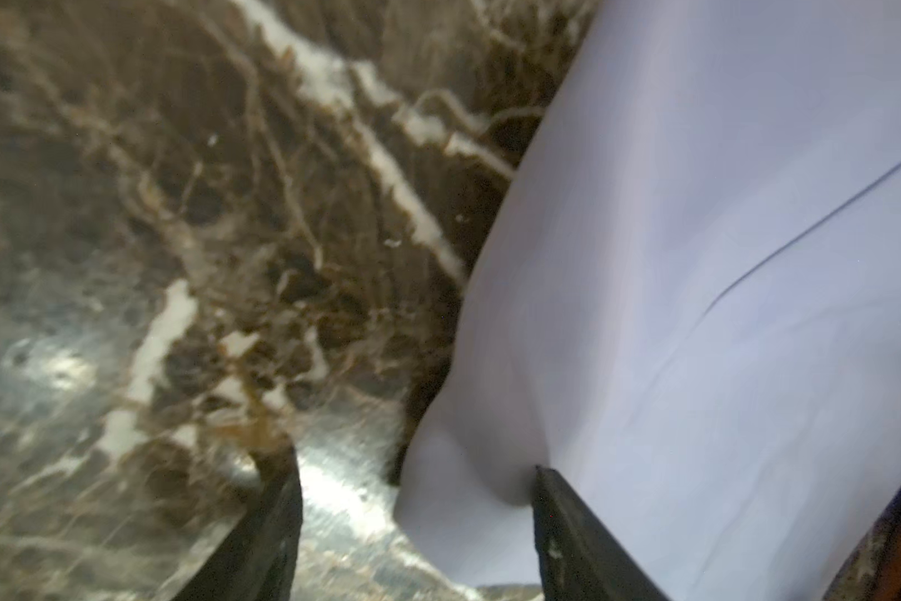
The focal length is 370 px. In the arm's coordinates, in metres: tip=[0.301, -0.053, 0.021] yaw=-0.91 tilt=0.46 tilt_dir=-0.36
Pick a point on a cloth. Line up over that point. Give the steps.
Cloth: pixel (703, 349)
Where the gripper would land: (403, 467)
Gap right in the image ≈ 0.098 m
Gap up in the image ≈ 0.023 m
Image right, in the arm's axes = (cos(yaw), sin(yaw)) = (cos(-0.91), sin(-0.91)) = (0.614, -0.790)
Image up, in the arm's axes = (-sin(yaw), cos(yaw)) = (0.790, 0.614)
Move = gap right * image right + gap up * image up = 0.098 * (0.614, -0.790) + 0.023 * (0.790, 0.614) = (0.078, -0.063) m
Goal = tip + move = (0.301, -0.053) + (0.078, -0.063) = (0.379, -0.116) m
Length of the move = sqrt(0.078^2 + (-0.063)^2) = 0.100 m
Lined up already (within 0.02 m)? 0.100 >= 0.02, so no
